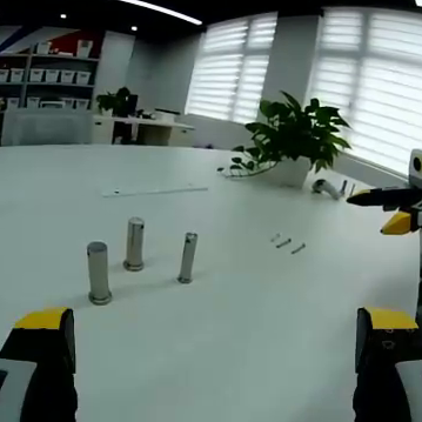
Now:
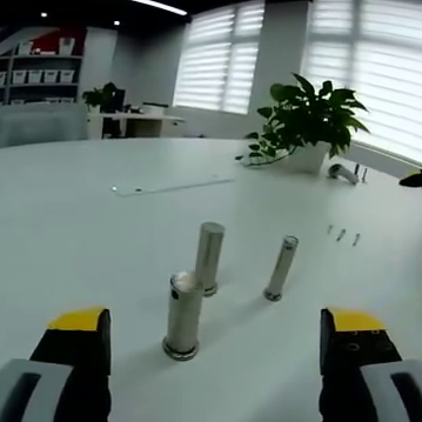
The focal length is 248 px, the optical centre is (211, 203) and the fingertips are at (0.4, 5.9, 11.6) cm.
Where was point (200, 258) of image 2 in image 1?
[128, 243]
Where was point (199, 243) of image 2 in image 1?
[127, 233]
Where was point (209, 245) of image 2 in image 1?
[133, 232]
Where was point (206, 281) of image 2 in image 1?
[132, 259]
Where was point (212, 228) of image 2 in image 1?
[136, 222]
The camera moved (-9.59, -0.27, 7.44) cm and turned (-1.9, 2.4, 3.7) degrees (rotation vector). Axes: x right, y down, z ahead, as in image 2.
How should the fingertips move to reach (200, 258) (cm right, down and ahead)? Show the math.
Same point in image 1: (128, 243)
Lens distortion: small
With the camera's turn undone = (128, 243) rotated by (1.9, -2.4, -3.7) degrees = (119, 241)
Parallax in x = 119 - 200 = -81 px
Pixels from centre = 119 - 211 = -92 px
Depth = (focal length * move right - pixels from centre * move ahead) / parallax = (248 * (-9.59) - (-92) * 7.44) / (-81) = (-2378.32 - (-684.48)) / (-81) = -1693.84 / (-81) = 20.9 cm
Right of the camera = (x - centre x) * depth / focal length = (200 - 211) * 20.9 / 248 = -0.9 cm
Down from the camera = (y - centre y) * depth / focal length = (258 - 203) * 20.9 / 248 = 4.6 cm
Offset = (right, down, depth) - fingertips = (-0.9, 4.6, 20.9) - (0.4, 5.9, 11.6) = (-1.3, -1.3, 9.3) cm
Is that point where the fingertips would close? no
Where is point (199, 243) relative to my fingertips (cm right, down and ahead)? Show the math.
Same point in image 1: (127, 233)
Lens distortion: small
With the camera's turn undone = (127, 233) rotated by (1.9, -2.4, -3.7) degrees = (117, 231)
Parallax in x = 117 - 199 = -82 px
Pixels from centre = 117 - 211 = -94 px
Depth = (focal length * move right - pixels from centre * move ahead) / parallax = (248 * (-9.59) - (-94) * 7.44) / (-82) = (-2378.32 - (-699.36)) / (-82) = -1678.96 / (-82) = 20.5 cm
Right of the camera = (x - centre x) * depth / focal length = (199 - 211) * 20.5 / 248 = -1.0 cm
Down from the camera = (y - centre y) * depth / focal length = (243 - 203) * 20.5 / 248 = 3.3 cm
Offset = (right, down, depth) - fingertips = (-1.0, 3.3, 20.5) - (0.4, 5.9, 11.6) = (-1.4, -2.6, 8.9) cm
Is that point where the fingertips would close? no
